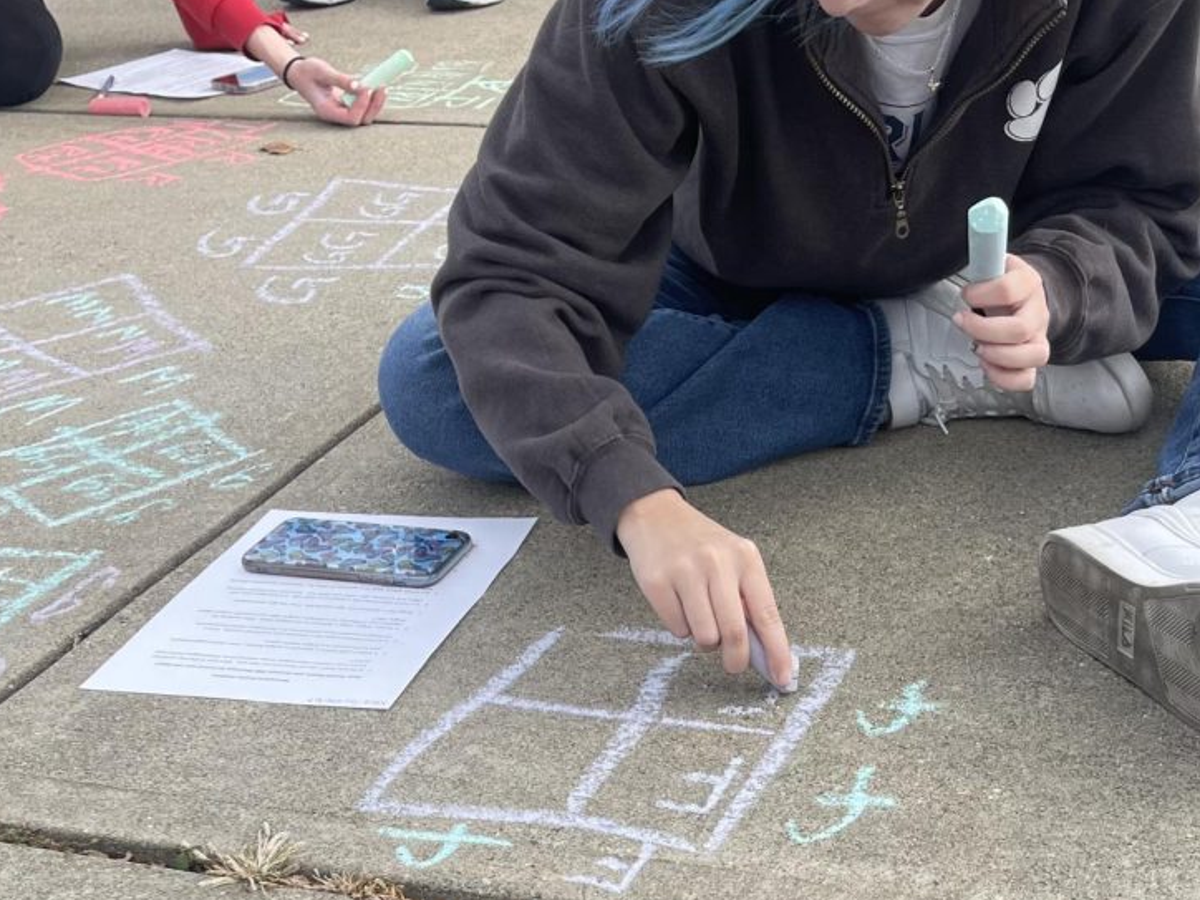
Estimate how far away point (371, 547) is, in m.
1.984
